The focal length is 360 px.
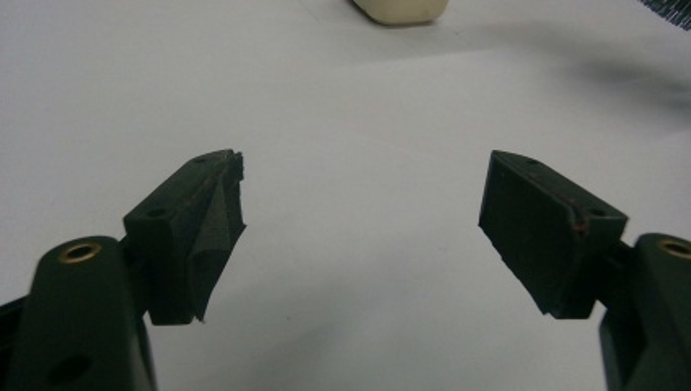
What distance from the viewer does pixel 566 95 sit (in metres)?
0.285

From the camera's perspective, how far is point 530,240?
0.286ft

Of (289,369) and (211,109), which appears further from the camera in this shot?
(211,109)

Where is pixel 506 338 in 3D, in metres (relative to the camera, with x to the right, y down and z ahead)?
(0.065, 0.058, 0.143)

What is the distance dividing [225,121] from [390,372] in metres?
0.154

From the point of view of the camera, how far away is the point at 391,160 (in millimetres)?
201

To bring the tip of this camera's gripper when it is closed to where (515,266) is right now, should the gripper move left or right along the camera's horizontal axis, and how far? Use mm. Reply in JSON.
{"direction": "right", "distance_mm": 40}

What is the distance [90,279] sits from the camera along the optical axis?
62 mm

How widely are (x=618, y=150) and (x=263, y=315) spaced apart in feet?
0.850

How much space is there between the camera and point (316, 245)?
0.516 ft

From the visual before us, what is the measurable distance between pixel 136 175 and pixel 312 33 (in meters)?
0.186

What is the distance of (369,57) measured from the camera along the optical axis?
0.900 feet

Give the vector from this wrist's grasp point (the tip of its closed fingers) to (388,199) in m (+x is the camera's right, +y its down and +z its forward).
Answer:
(0.017, 0.007, 0.074)

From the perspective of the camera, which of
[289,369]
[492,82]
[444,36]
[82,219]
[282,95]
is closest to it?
[289,369]

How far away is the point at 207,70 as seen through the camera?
0.756ft

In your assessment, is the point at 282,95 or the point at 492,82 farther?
the point at 492,82

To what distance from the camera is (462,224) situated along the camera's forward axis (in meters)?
0.179

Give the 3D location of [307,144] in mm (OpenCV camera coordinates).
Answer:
(-22, -29, 199)

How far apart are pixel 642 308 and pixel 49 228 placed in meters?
0.190

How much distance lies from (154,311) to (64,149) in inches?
5.53

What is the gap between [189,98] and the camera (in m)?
0.209

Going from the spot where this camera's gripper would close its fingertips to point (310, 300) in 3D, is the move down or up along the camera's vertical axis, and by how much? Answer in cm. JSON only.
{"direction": "down", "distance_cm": 4.6}

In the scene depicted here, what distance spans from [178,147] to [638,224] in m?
0.256

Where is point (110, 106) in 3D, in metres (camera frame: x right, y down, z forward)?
(-0.130, -0.049, 0.194)

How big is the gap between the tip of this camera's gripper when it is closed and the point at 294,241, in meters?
0.061

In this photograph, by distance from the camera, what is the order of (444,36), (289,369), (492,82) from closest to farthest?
1. (289,369)
2. (492,82)
3. (444,36)
